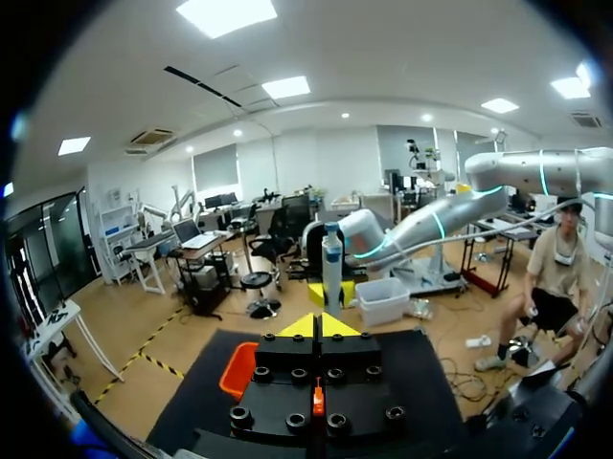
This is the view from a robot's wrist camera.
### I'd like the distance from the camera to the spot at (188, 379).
around 0.38 m

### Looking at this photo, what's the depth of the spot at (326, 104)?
around 2.90 m

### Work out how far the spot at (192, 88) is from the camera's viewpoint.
around 1.60 m

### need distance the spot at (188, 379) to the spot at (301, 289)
around 1.96 m

